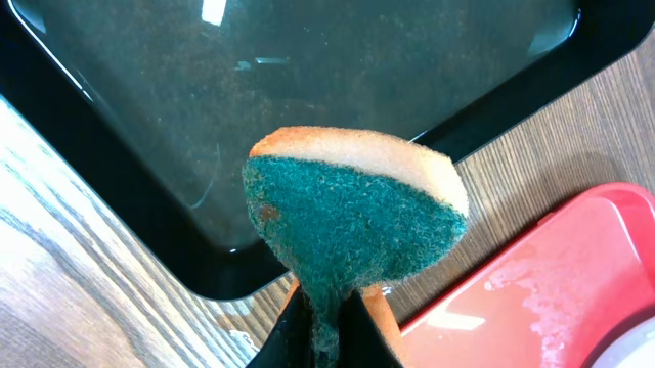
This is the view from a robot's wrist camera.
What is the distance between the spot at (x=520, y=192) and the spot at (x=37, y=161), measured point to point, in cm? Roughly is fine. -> The distance is about 29 centimeters.
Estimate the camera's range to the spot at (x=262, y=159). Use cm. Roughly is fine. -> About 8 centimeters from the camera.
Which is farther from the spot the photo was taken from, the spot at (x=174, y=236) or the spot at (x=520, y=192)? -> I think the spot at (x=520, y=192).
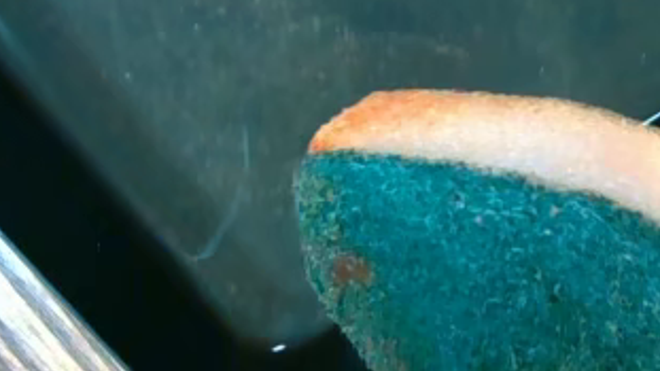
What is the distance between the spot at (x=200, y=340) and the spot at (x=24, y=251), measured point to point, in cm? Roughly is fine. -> The distance is about 5 centimeters.
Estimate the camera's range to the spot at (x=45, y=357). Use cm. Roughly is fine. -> About 21 centimeters from the camera.
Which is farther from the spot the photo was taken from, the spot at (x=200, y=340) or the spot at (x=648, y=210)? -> I think the spot at (x=200, y=340).
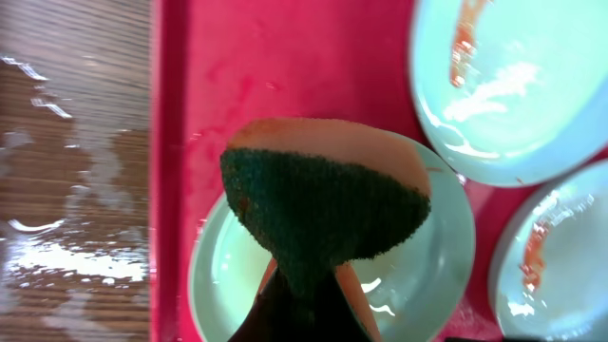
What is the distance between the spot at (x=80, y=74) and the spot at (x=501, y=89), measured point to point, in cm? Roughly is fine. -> The distance is about 25 centimeters.
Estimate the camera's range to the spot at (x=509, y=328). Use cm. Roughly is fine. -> About 26 centimeters from the camera.
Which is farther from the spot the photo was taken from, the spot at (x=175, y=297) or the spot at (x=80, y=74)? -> I think the spot at (x=175, y=297).
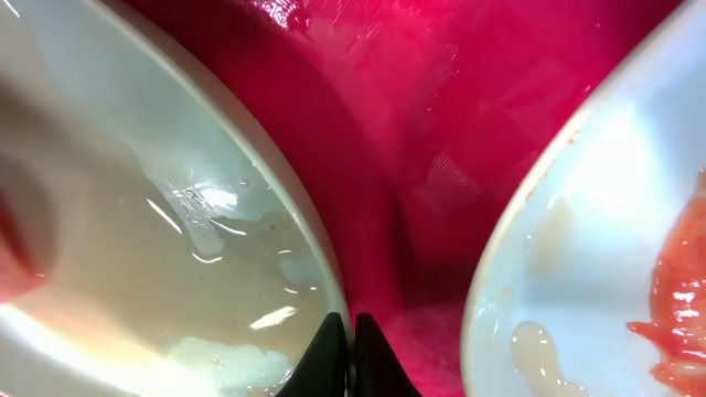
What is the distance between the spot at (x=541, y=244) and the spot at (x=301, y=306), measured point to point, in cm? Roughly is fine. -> The distance is about 6 centimeters.
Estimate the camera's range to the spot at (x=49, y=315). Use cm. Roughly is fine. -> About 12 centimeters from the camera.
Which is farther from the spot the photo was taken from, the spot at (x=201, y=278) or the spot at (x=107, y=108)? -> I think the spot at (x=201, y=278).
